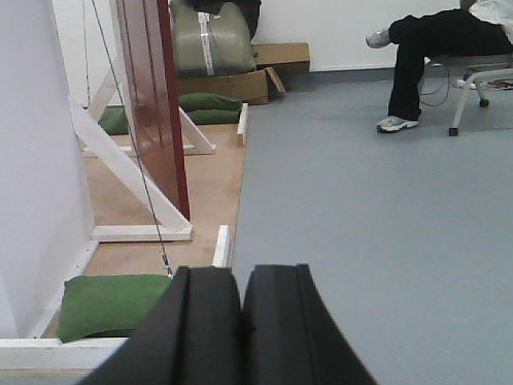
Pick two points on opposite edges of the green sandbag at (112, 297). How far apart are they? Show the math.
Physical size ≈ 16.4 cm
Edge pixels: (112, 276), (114, 336)
Size in pixels = √((114 − 112)² + (336 − 276)²) = 60 px
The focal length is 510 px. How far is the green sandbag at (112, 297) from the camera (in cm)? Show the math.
Depth = focal length × physical size / size in pixels = 510 × 16.4 / 60 = 139.4 cm
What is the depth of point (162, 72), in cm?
189.6
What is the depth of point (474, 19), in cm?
266.4
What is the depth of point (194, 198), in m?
2.312
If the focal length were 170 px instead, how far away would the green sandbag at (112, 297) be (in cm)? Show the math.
Depth = focal length × physical size / size in pixels = 170 × 16.4 / 60 = 46.5 cm
